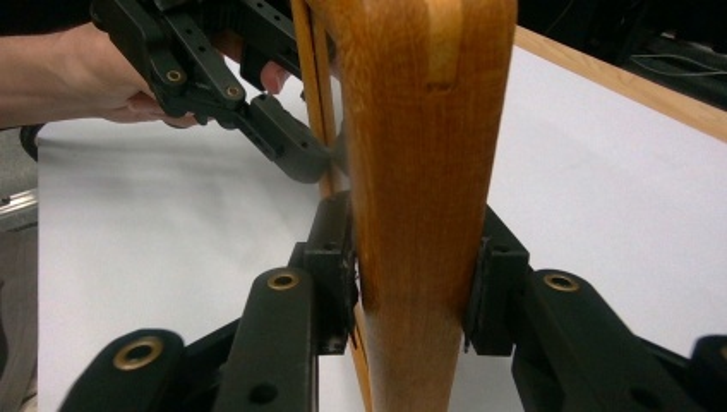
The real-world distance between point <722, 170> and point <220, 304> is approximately 378 millimetres.
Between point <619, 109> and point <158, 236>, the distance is 411 millimetres.
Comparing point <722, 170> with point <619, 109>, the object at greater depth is point <619, 109>.
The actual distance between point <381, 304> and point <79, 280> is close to 244 millimetres.
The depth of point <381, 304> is 80 millimetres.
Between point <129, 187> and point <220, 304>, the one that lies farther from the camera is point <129, 187>.
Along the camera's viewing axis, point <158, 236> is 261 millimetres out.
